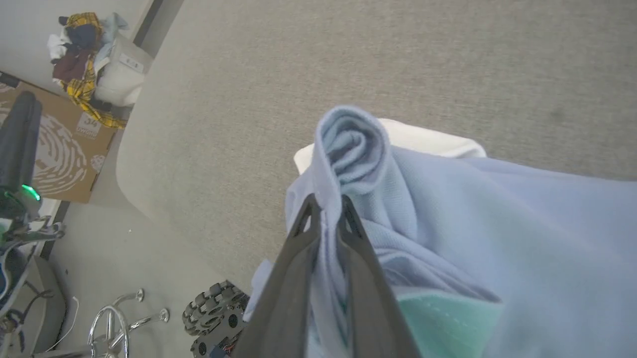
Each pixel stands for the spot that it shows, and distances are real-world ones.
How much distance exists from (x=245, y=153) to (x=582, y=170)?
25.1 centimetres

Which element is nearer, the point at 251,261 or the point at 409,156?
the point at 409,156

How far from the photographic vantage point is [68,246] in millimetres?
1436

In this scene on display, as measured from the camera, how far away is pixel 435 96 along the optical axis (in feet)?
0.549

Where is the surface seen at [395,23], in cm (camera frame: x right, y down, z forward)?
(6.2, -12.5, 19.6)

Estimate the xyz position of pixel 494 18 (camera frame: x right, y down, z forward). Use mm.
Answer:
(118, -108, 160)

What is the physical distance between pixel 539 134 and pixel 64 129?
1.876 m

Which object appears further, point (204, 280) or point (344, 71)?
point (204, 280)

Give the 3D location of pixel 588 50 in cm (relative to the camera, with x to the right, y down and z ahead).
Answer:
(15.3, -7.3, 13.0)

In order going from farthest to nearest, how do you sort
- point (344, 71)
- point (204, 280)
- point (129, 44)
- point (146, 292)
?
point (129, 44) → point (146, 292) → point (204, 280) → point (344, 71)

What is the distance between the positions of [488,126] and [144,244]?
1226 mm

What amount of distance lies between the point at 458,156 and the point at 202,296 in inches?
21.21

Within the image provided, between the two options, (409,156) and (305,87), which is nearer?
(409,156)

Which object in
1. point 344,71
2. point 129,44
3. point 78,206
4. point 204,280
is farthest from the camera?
point 78,206

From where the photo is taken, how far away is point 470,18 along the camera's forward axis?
16.8 centimetres

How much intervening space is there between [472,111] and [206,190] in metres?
0.264

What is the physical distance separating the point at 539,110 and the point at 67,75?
5.502ft

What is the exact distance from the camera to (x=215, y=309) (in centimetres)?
48.6

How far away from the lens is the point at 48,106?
1.183 m

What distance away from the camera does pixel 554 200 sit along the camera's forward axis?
0.401ft

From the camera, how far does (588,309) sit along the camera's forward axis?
0.103 m

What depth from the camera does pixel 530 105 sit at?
0.139 meters

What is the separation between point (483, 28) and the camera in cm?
16.1
